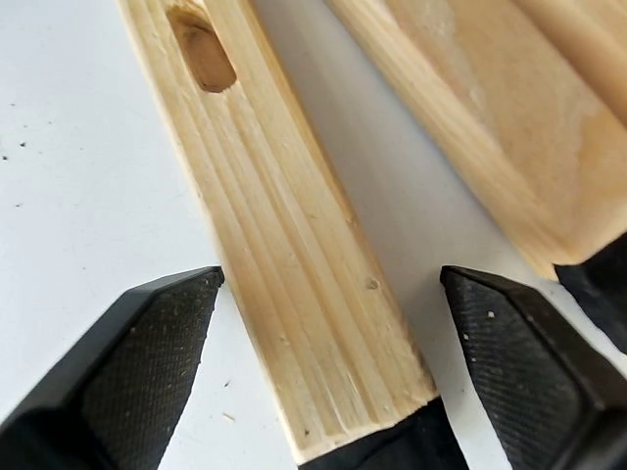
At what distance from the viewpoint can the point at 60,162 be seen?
0.371 feet

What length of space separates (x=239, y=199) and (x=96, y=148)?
0.068 m

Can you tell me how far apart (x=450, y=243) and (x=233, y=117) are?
8.5cm

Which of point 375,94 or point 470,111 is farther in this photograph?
point 375,94

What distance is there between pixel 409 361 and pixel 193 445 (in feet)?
0.243

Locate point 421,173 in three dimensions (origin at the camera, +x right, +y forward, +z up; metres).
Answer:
(0.036, 0.109, 0.029)

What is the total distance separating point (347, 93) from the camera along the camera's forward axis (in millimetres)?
115

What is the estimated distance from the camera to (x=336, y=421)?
7.9cm

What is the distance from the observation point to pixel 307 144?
0.094 m

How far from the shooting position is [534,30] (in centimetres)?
8.1

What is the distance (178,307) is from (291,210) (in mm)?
41

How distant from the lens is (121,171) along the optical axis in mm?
113

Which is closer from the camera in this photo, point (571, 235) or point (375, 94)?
point (571, 235)

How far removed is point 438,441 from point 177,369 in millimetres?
72

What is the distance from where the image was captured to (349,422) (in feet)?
0.258

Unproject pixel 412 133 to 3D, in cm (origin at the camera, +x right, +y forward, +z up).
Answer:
(3.4, 11.2, 4.5)

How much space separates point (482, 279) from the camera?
7.5 centimetres

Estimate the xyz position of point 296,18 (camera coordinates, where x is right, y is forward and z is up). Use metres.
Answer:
(-0.011, 0.121, 0.096)

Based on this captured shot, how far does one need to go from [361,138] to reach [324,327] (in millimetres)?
72

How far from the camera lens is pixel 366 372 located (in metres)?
0.081
